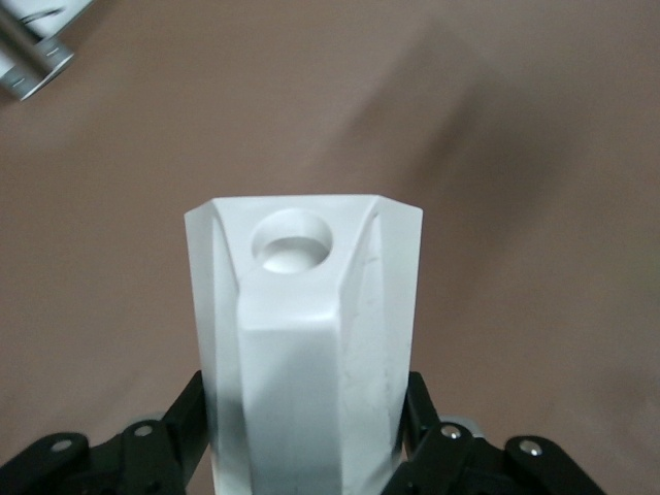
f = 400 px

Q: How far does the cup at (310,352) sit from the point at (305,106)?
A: Best guess: 20.3 inches.
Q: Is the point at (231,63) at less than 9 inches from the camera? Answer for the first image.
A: No
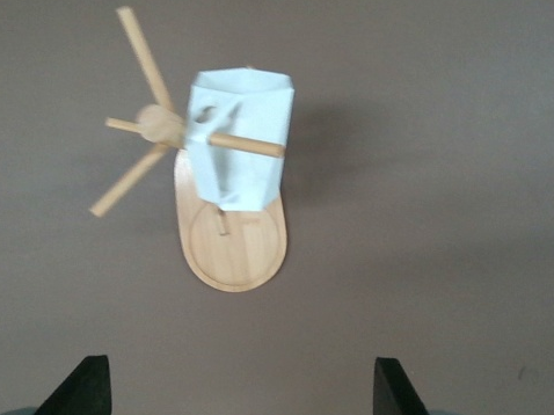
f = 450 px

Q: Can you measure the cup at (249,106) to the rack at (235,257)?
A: Roughly 11.5 inches.
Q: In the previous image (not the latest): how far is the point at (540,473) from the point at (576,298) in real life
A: The distance is about 22.7 inches.
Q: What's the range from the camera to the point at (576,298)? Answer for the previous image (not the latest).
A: Its depth is about 22.9 inches.
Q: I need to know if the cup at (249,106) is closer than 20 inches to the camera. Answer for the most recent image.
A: Yes
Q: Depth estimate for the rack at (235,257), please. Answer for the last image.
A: 23.0 inches, roughly.
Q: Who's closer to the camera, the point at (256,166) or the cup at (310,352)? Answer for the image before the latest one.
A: The cup at (310,352) is in front.
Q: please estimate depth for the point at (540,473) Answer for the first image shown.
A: It's roughly 3.7 inches from the lens.
